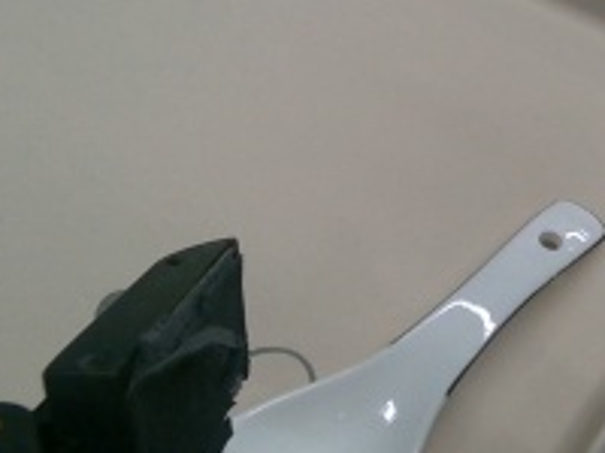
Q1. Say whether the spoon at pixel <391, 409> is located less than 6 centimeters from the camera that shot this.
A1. Nope

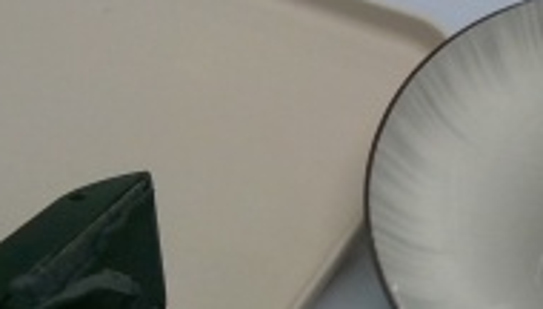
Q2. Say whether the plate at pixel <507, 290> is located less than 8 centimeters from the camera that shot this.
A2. Nope

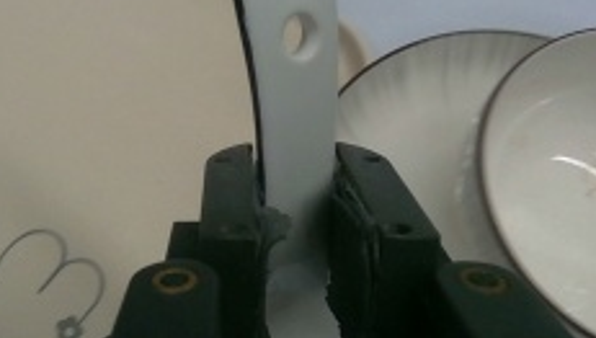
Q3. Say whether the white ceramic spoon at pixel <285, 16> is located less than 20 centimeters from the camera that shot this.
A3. Yep

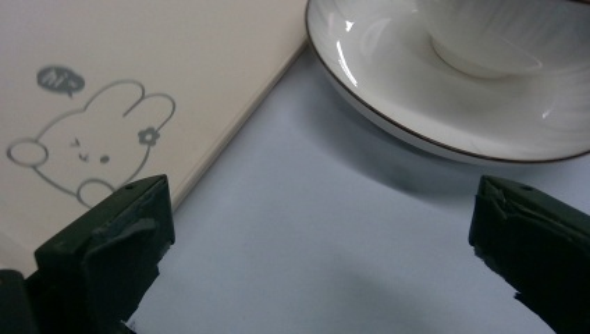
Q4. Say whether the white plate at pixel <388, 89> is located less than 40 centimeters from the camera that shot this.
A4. Yep

